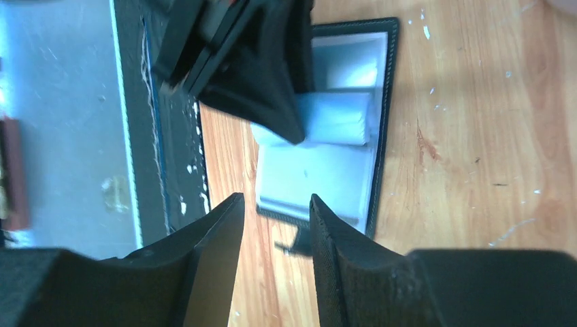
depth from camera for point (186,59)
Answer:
15.6cm.
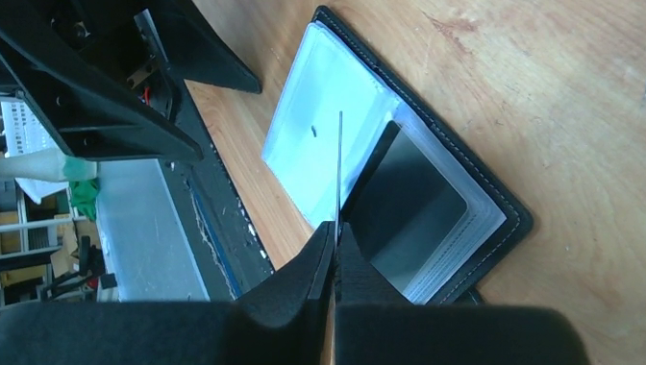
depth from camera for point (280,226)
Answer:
28.8cm.
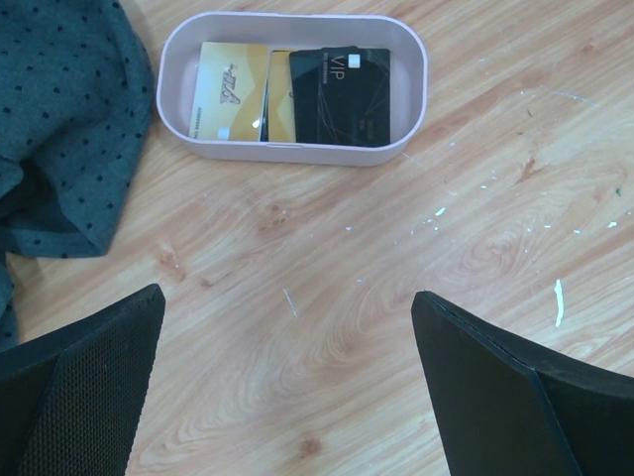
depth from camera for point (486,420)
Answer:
9.6cm.
